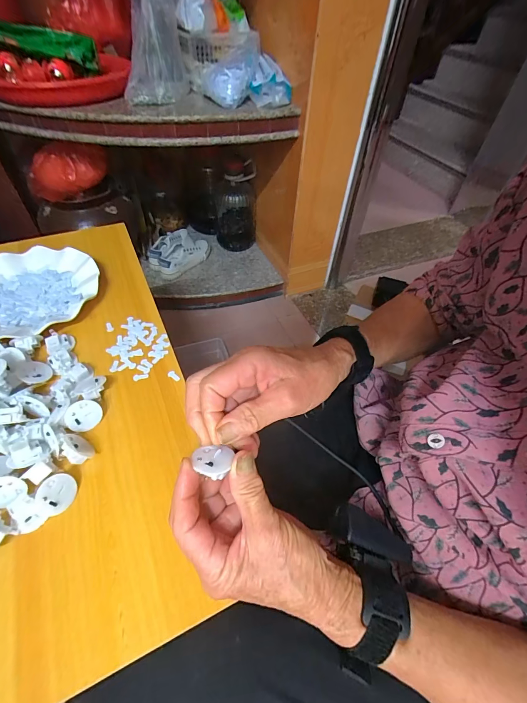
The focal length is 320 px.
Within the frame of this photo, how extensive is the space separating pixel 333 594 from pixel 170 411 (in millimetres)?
222

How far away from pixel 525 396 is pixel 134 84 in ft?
3.37

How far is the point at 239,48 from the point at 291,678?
112.4cm

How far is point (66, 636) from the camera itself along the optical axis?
227mm

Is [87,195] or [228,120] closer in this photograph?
[228,120]

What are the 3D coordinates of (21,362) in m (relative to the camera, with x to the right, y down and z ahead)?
(-0.273, 0.012, 0.359)

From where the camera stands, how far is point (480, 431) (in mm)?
255

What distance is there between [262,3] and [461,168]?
1371 millimetres

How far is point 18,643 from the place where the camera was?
22.4cm

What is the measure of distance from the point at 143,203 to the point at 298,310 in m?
0.83

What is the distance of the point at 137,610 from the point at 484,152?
1898 mm

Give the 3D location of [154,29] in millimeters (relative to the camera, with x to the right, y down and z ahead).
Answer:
(-260, -768, 761)

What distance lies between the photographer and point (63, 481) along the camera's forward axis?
0.28m

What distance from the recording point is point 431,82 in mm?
1831

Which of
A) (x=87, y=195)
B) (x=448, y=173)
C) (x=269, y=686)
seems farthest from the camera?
(x=448, y=173)

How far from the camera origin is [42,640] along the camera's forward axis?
0.739 feet

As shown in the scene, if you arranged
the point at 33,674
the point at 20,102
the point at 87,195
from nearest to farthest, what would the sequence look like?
the point at 33,674 < the point at 20,102 < the point at 87,195

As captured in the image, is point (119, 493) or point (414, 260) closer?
point (119, 493)

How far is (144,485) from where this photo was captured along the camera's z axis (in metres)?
0.30

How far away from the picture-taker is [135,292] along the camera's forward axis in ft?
1.56

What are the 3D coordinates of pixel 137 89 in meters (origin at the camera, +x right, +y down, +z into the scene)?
(-0.314, -0.655, 0.798)

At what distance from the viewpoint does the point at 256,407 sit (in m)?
0.24

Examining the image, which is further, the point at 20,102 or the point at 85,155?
the point at 85,155
